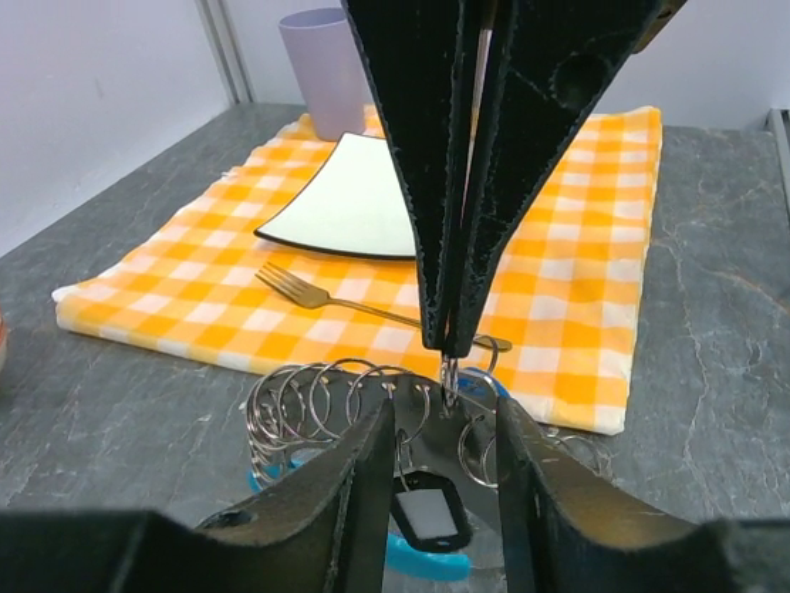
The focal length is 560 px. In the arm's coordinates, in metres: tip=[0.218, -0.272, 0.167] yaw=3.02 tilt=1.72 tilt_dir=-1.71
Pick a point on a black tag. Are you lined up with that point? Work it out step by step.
Black tag: at (426, 508)
Spot straight below the gripper: (447, 412)
Error right in the image ~ -0.010 m
Error up in the image ~ -0.006 m
Image right, in the arm's axes = (cos(yaw), sin(yaw)) = (cos(3.02), sin(3.02)) = (-0.993, 0.121)
Image up, in the arm's axes = (-sin(yaw), cos(yaw)) = (-0.121, -0.993)
Move = error right * image right + error up * image up = -0.010 * (-0.993, 0.121) + (-0.006) * (-0.121, -0.993) = (0.011, 0.005) m
Goal = tip + move = (0.218, -0.272) + (0.011, 0.005) = (0.229, -0.267) m
Length of the move = sqrt(0.011**2 + 0.005**2) = 0.012 m
Lined up (within 0.02 m)? 0.012 < 0.02, so yes
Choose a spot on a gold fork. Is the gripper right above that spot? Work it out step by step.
Gold fork: at (284, 283)
Spot straight below the gripper: (447, 412)
Error right in the image ~ -0.149 m
Error up in the image ~ 0.269 m
Image right, in the arm's axes = (cos(yaw), sin(yaw)) = (cos(3.02), sin(3.02)) = (-0.993, 0.121)
Image up, in the arm's axes = (-sin(yaw), cos(yaw)) = (-0.121, -0.993)
Move = error right * image right + error up * image up = -0.149 * (-0.993, 0.121) + 0.269 * (-0.121, -0.993) = (0.115, -0.285) m
Goal = tip + move = (0.218, -0.272) + (0.115, -0.285) = (0.333, -0.557) m
Length of the move = sqrt(0.115**2 + (-0.285)**2) = 0.307 m
Lined up (within 0.02 m)? 0.307 >= 0.02, so no
